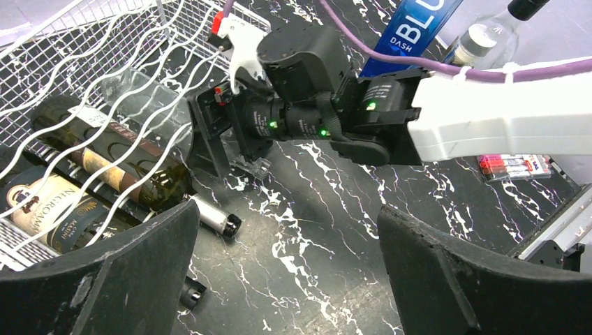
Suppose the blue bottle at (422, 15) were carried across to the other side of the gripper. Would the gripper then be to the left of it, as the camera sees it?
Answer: No.
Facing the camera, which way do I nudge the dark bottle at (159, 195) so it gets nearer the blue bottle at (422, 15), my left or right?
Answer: Left.
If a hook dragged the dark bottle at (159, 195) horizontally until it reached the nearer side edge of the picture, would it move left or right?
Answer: Left.
